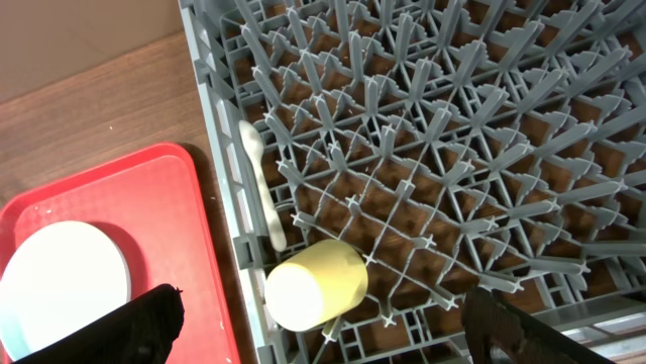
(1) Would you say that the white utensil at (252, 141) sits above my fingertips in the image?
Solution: Yes
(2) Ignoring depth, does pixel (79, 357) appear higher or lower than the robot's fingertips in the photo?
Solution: Lower
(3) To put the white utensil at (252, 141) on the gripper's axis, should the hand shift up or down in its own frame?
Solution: Down
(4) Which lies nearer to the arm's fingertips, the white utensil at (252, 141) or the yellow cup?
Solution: The yellow cup
